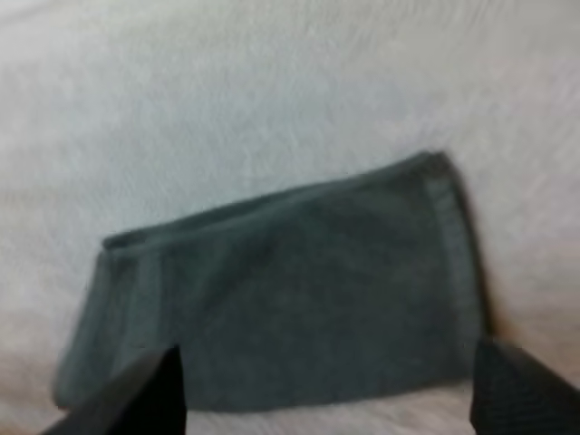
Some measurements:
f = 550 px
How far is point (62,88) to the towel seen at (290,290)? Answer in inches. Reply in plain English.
A straight line from point (62,88) to the towel seen at (290,290) would be 12.5 inches long.

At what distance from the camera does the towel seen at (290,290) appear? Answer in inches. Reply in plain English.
The distance between the camera and the towel seen at (290,290) comes out to 14.4 inches.

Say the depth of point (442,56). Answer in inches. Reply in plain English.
Looking through the camera, point (442,56) is about 14.5 inches away.

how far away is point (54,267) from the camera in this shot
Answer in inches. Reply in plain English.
Seen from the camera, point (54,267) lies at a depth of 18.1 inches.

